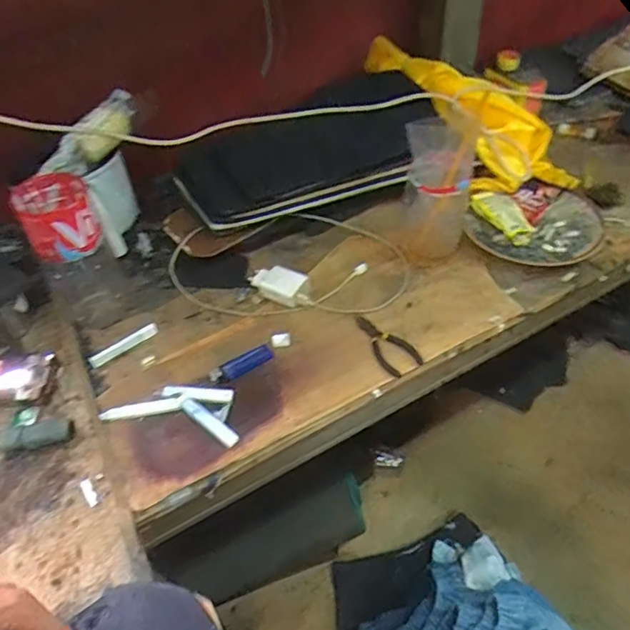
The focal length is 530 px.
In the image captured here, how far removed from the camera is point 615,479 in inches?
54.00

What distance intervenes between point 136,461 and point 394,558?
87.7cm

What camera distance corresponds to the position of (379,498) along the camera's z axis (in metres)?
1.346

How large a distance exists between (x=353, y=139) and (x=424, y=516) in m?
0.906

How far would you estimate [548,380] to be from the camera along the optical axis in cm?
153.0

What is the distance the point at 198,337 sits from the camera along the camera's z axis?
0.702 m

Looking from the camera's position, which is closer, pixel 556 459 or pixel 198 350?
pixel 198 350

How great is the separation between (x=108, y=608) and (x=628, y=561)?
1234 millimetres

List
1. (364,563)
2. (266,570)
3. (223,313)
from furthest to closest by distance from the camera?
(364,563)
(266,570)
(223,313)

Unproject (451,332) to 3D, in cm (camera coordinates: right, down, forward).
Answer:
(17.5, 2.2, 67.8)

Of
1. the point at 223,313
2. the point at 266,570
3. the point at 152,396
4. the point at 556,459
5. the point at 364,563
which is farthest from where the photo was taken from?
the point at 556,459

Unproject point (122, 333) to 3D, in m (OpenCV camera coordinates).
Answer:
(-0.262, 0.025, 0.722)

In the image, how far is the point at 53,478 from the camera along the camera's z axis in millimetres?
559

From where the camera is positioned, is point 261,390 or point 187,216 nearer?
point 261,390

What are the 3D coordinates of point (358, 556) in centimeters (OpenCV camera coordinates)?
(10.5, 57.6, 126.6)

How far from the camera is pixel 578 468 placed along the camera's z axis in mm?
1385

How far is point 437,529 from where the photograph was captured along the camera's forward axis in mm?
1281

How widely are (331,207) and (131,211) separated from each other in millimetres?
308

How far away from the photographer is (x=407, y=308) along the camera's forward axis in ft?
2.362

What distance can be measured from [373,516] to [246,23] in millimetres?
1101

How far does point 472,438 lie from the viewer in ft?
4.630

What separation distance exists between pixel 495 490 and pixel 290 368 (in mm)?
918
